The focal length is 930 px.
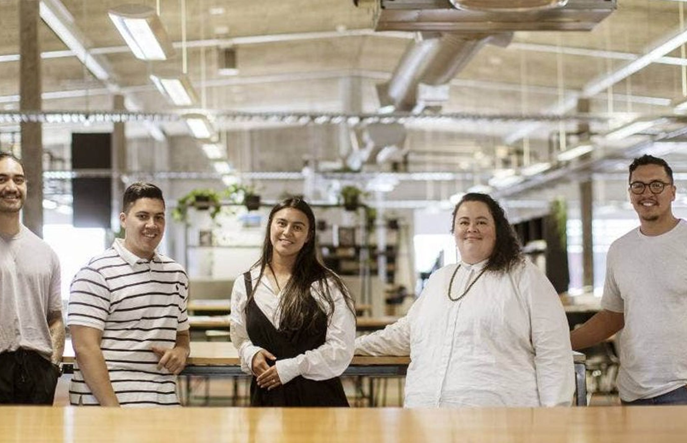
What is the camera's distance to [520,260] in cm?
301

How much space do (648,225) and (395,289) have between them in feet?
35.1

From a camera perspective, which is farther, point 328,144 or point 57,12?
point 328,144

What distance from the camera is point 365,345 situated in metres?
3.52

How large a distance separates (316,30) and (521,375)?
11.8 metres

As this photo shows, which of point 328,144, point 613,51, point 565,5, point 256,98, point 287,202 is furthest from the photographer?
point 328,144

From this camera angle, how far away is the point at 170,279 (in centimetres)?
327

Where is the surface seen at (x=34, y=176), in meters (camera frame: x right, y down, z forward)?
(-3.61, -0.53, 10.88)

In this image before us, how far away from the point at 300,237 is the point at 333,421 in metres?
1.05

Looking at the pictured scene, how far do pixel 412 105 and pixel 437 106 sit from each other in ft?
1.42

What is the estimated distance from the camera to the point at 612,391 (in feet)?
33.1

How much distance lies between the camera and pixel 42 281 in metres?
3.45

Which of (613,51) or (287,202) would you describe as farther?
(613,51)

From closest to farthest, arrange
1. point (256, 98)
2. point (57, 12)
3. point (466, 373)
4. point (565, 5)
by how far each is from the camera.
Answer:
1. point (466, 373)
2. point (565, 5)
3. point (57, 12)
4. point (256, 98)

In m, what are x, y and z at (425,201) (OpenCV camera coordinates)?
(2.10, -0.51, 23.74)

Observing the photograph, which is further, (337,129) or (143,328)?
(337,129)

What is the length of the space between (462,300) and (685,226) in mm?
923

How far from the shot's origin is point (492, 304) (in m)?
2.89

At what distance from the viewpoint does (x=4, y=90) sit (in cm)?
1106

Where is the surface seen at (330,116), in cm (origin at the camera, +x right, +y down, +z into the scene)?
(-16, -126, 1112)

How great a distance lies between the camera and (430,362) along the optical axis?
2.93 meters

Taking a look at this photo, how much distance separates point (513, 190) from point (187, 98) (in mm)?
12650

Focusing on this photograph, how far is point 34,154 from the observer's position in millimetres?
11248
